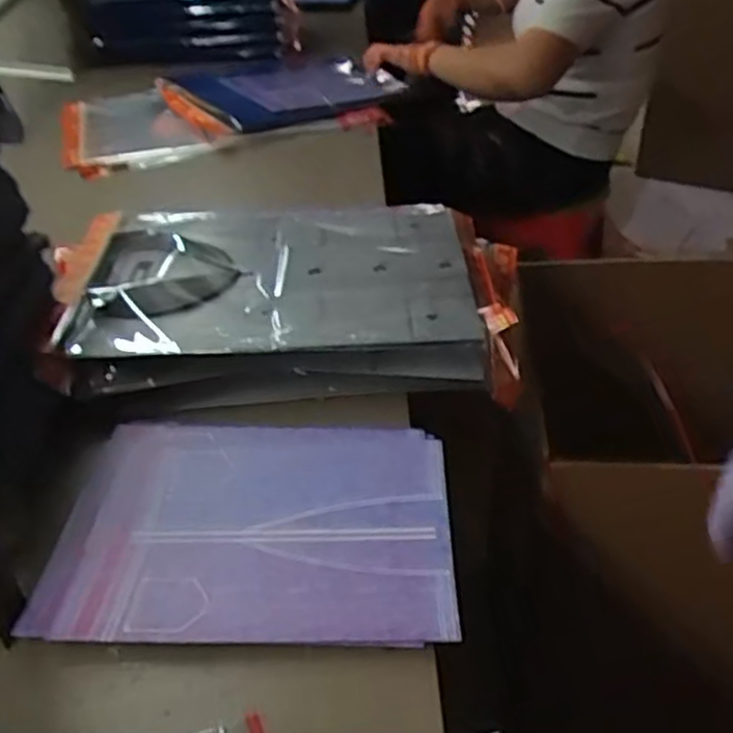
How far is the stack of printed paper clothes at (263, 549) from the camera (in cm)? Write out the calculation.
Opposite edges: (14, 628), (459, 633)
True size ≈ 35.5 cm
Size in the image = sqrt((459 - 14)^2 + (633 - 628)^2) = 445 px
Focal length ≈ 780 px
Distance from the camera = focal length * true size / size in the image = 780 * 35.5 / 445 = 62.2 cm
